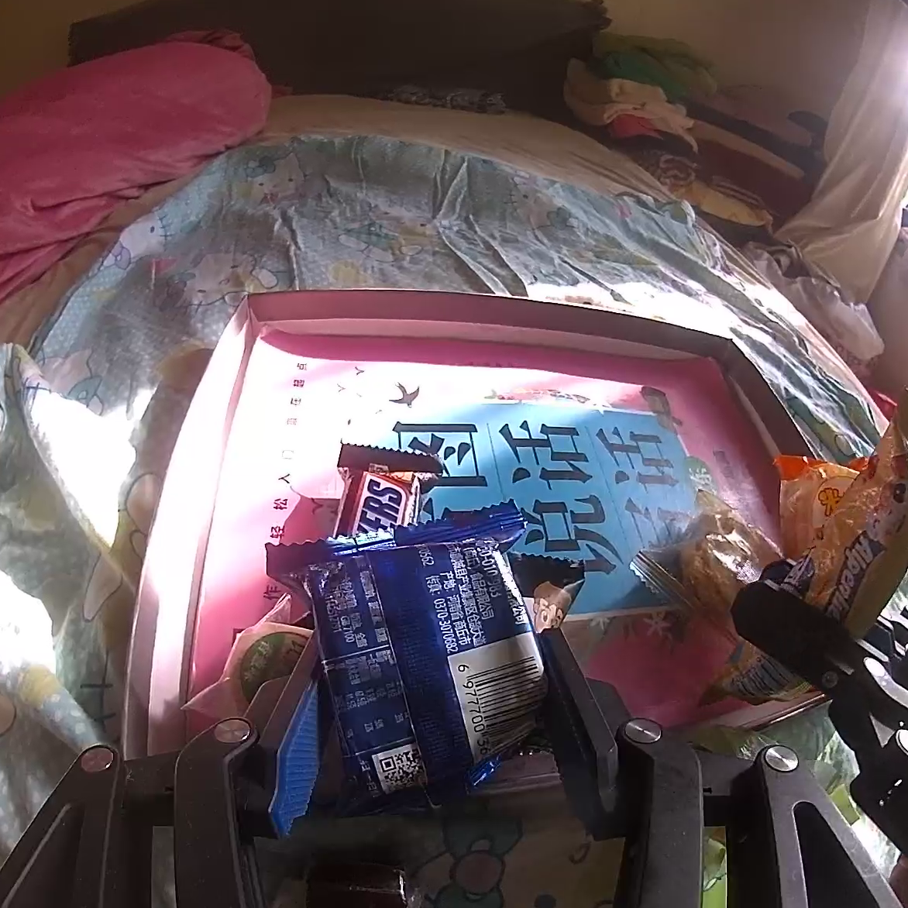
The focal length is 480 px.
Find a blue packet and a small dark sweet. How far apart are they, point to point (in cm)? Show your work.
Blue packet: pixel (428, 648), depth: about 10.0 cm
Small dark sweet: pixel (359, 899), depth: about 9.4 cm
Difference in the image plane: about 7.5 cm
Depth difference = 10.0 - 9.4 = 0.6 cm
Total distance = sqrt(difference in the image plane^2 + depth difference^2) = sqrt(7.5^2 + 0.6^2) = 7.5 cm
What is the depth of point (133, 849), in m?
0.05
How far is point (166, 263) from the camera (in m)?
0.29
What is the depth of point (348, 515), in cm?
17.0
